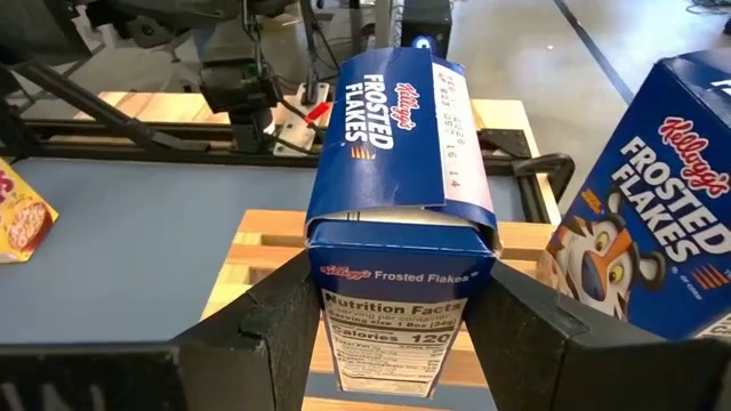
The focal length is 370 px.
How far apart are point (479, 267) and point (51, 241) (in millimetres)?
551

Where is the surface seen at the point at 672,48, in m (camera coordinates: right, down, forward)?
(2.118, -1.064, 2.501)

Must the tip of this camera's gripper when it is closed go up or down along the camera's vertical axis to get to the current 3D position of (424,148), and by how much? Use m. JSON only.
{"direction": "up", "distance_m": 0.032}

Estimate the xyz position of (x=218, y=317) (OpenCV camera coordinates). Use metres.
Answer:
(-0.025, 0.020, 0.064)

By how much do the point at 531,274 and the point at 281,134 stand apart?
0.42 metres

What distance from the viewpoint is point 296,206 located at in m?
0.48

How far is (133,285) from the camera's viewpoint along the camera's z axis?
1.329 ft

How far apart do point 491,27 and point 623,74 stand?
0.99 meters

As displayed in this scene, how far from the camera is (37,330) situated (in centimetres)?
37.3

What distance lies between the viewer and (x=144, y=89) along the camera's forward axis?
2297mm

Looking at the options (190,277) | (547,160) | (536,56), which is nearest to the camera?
(190,277)

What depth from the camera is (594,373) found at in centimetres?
5.4

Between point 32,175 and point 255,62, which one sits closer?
point 255,62

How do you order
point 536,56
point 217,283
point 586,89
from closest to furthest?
1. point 217,283
2. point 586,89
3. point 536,56

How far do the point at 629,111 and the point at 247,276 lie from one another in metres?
0.20

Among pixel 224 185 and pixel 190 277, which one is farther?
pixel 224 185

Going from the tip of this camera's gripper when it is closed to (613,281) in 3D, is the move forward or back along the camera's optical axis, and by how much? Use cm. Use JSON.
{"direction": "forward", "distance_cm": 2.3}

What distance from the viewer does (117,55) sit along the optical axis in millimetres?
2658

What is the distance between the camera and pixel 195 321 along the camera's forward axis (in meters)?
0.38

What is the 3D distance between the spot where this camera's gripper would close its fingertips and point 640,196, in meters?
0.09

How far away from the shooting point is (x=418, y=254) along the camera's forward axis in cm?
7.8

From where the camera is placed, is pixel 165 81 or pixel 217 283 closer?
pixel 217 283

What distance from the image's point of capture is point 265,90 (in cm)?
46.1

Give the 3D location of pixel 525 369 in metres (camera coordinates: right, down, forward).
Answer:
(0.032, 0.032, 0.072)

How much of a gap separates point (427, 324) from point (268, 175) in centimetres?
45.2

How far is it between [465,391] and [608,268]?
23.6cm

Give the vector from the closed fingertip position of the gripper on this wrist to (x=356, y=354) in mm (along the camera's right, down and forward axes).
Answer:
(-12, 28, 4)
